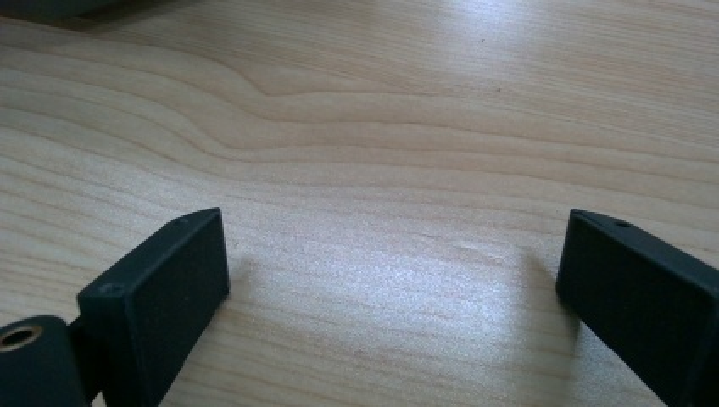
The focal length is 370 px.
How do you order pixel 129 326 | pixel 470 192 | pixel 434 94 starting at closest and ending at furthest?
1. pixel 129 326
2. pixel 470 192
3. pixel 434 94

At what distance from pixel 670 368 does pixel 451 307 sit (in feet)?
0.208

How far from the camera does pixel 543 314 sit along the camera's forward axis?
12.3 cm

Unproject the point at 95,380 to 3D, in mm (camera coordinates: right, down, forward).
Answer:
(-45, 30, 63)

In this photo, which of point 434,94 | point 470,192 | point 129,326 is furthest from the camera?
point 434,94

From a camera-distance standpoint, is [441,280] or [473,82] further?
[473,82]

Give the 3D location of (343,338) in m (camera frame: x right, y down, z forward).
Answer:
(-0.005, 0.044, 0.120)

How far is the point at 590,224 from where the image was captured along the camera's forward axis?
0.279ft

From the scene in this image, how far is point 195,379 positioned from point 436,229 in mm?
95

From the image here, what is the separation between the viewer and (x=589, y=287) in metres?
0.087

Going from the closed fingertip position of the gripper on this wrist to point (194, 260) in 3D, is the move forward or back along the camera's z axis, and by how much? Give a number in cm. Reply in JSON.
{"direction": "back", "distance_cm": 3.3}

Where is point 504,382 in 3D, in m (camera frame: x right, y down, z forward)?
(0.045, 0.056, 0.114)

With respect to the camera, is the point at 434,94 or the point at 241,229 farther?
the point at 434,94

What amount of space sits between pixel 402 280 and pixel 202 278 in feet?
0.226

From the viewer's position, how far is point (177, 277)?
0.073 meters

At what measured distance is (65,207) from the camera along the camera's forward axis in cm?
14.0

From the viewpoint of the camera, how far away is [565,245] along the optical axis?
0.095 m

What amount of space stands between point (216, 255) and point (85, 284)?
0.072 meters

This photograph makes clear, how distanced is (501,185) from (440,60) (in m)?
0.070

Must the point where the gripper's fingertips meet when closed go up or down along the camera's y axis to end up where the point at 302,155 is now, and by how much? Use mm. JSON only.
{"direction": "up", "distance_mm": 26}

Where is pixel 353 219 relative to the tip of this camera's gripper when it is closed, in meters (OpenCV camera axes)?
(-0.011, -0.001, 0.026)

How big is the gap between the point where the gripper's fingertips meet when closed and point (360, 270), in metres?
0.026

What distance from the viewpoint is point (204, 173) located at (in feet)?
0.481

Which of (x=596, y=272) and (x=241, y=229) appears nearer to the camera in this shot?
(x=596, y=272)

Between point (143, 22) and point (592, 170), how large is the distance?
22.6 centimetres

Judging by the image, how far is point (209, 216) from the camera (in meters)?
0.089

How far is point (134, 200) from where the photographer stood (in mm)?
141
